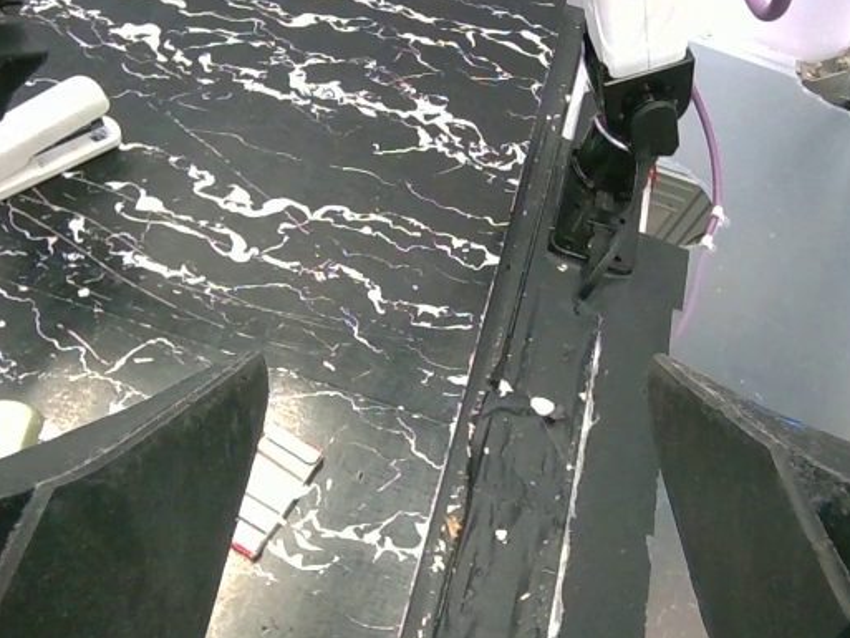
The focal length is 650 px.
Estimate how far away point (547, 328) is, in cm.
47.8
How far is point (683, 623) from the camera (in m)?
0.384
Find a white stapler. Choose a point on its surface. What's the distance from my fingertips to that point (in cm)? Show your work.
Where the fingertips would meet: at (455, 369), depth ≈ 14.9 cm
White stapler: at (62, 128), depth ≈ 43.8 cm
Ahead = object depth - fingertip depth = 43.8 - 14.9 = 28.9 cm
Right of the fingertips ≈ -27.2 cm
Down from the fingertips ≈ -12.8 cm
Distance = √(ahead² + right² + down²) = √(28.9² + (-27.2)² + (-12.8)²) = 41.7 cm
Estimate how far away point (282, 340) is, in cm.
42.9
